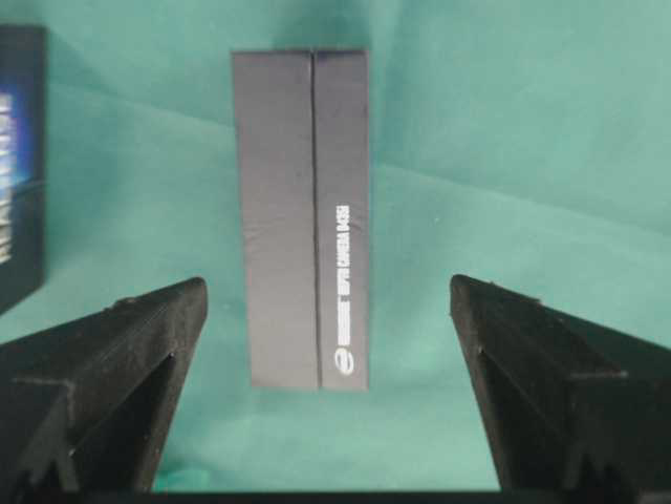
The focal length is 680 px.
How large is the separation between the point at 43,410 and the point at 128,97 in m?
0.290

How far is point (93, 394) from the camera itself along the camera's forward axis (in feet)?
0.310

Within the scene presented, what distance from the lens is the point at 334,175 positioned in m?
0.263

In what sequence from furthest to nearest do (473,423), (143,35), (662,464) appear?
(473,423), (143,35), (662,464)

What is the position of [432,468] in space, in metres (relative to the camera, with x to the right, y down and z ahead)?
(0.061, 0.124, 0.408)

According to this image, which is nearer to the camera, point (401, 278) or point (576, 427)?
point (576, 427)

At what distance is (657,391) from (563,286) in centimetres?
29.5

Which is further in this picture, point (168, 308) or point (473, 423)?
point (473, 423)

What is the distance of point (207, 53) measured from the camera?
0.337m

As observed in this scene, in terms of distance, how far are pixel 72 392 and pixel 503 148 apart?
0.295 metres

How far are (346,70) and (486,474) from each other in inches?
10.51

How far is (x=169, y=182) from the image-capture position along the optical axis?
1.180ft

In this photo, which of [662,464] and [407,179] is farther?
[407,179]

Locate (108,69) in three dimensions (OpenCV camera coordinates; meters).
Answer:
(-0.112, -0.096, 0.342)

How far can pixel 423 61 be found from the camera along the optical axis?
0.335 m

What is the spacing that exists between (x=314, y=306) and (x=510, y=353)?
0.172m

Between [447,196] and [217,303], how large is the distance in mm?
139

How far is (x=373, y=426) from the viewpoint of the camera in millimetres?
401

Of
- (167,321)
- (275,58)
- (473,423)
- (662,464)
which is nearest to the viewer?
(662,464)

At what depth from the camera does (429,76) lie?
1.106 feet

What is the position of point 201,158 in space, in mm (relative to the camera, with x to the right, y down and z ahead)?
(-67, -54, 355)

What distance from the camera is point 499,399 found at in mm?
127

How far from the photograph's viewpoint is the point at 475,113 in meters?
0.342
